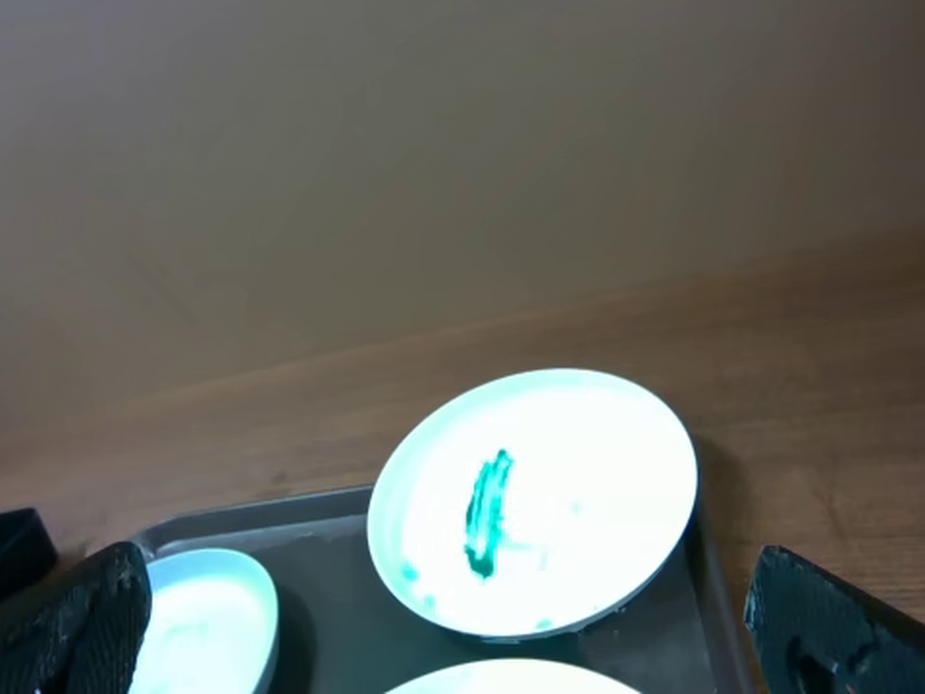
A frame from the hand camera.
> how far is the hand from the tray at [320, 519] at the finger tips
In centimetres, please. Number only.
35.6
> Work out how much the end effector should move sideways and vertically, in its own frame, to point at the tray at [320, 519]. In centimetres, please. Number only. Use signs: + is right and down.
-9.0, 21.6
